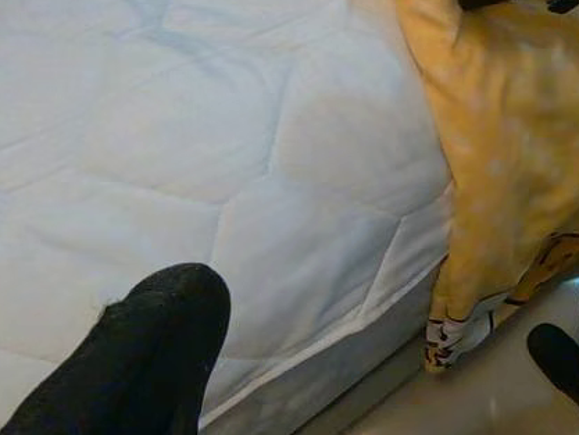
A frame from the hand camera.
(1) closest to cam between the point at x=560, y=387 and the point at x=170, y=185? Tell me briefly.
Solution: Closer: the point at x=170, y=185
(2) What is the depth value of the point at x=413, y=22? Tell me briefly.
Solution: Roughly 344 mm from the viewpoint.
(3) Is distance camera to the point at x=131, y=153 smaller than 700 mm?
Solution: Yes.
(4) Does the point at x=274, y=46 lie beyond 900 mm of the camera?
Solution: No.
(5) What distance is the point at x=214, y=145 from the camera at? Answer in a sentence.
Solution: It's 350 mm away.
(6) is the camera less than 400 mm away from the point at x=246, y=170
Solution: Yes.
